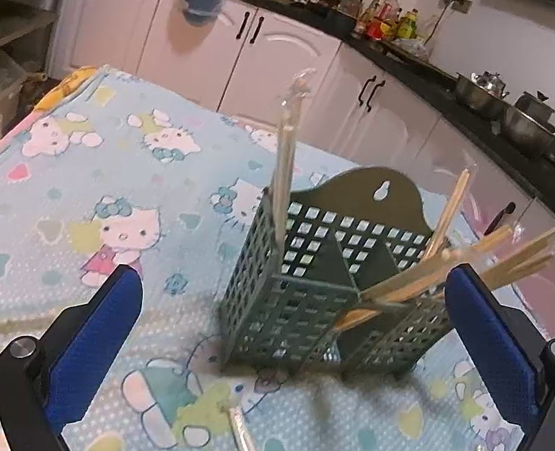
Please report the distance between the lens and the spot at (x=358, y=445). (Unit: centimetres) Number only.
25.5

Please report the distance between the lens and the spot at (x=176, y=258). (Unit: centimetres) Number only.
34.2

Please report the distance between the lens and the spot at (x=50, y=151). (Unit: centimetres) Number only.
36.7

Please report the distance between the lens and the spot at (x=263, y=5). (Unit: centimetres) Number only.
137.6

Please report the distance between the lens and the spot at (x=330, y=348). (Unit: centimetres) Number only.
29.9

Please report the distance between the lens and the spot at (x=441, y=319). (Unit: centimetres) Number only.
28.0

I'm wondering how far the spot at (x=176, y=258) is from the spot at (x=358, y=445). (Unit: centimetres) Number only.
22.7

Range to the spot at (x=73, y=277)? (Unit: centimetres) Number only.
27.1

